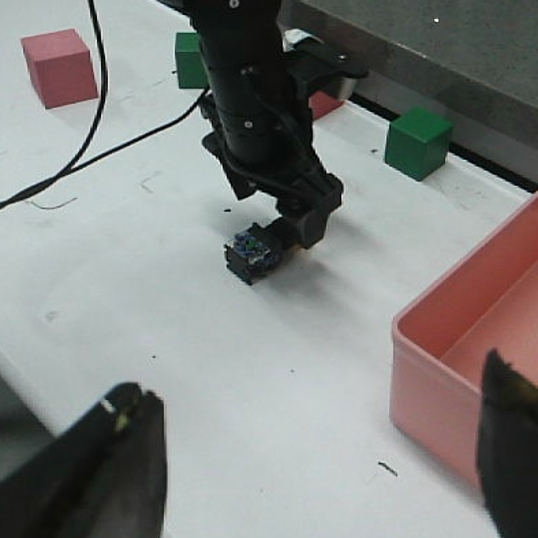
Planning a pinch grasp on the green cube at (419, 135): how wide is it?
a. 1 in b. 5 in c. 3 in
c
How far is the green cube at (419, 135) from where the picture was taken?
a. 16 in b. 26 in
b
